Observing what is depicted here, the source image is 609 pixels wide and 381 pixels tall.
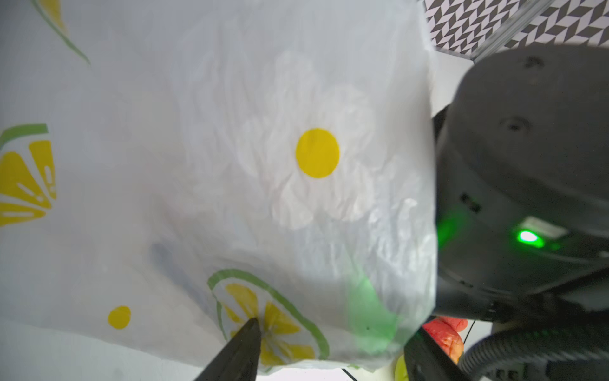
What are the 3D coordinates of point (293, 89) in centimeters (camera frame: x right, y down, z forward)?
(-0.8, -3.0, 6.1)

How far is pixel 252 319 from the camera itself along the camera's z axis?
0.085m

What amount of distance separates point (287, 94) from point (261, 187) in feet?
0.088

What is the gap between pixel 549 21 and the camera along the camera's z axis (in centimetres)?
52.8

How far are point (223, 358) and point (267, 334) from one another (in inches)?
1.09

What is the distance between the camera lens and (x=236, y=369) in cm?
6.8

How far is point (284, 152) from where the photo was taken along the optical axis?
0.063m

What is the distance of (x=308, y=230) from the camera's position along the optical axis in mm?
64

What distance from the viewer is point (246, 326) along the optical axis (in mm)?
81

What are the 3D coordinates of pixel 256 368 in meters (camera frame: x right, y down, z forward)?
(-0.026, 0.063, 0.086)

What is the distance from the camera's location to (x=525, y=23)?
565 mm

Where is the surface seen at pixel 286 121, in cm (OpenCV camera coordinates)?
(-1.0, -2.2, 6.1)

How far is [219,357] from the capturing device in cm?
6.7

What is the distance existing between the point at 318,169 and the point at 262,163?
0.018 meters

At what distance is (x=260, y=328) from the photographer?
8.9cm
